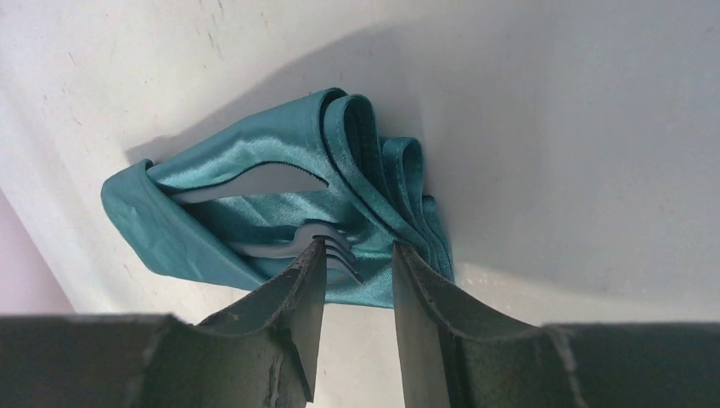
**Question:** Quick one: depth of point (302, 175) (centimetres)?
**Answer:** Approx. 14.1 centimetres.

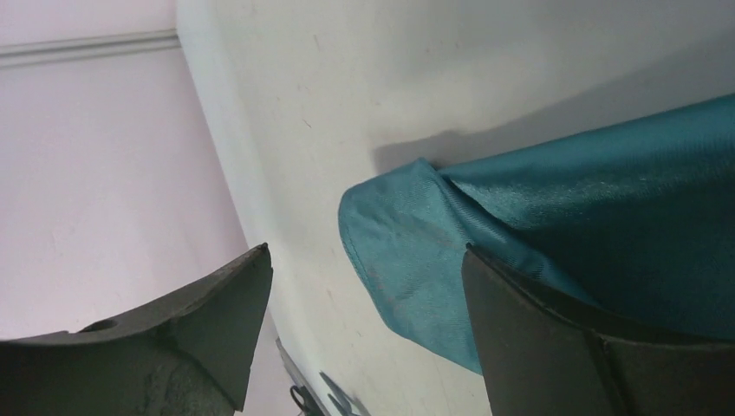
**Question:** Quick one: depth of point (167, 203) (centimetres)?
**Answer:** Approx. 80.6 centimetres.

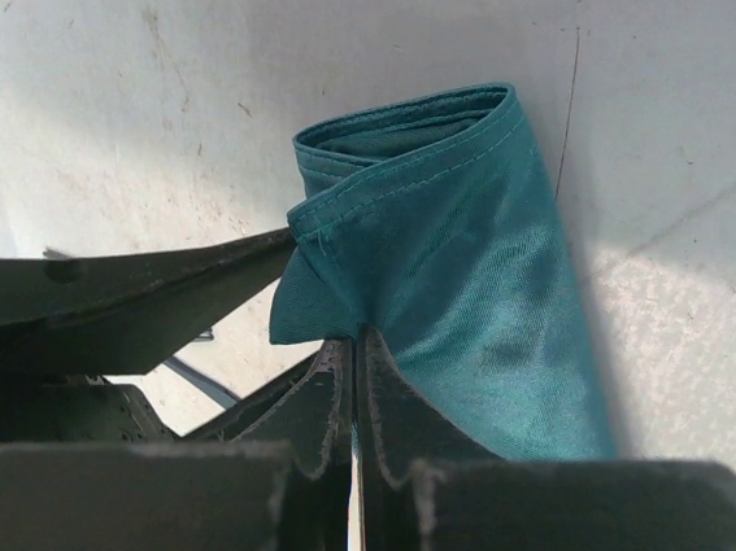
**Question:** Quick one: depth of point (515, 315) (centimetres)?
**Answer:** Approx. 14.9 centimetres.

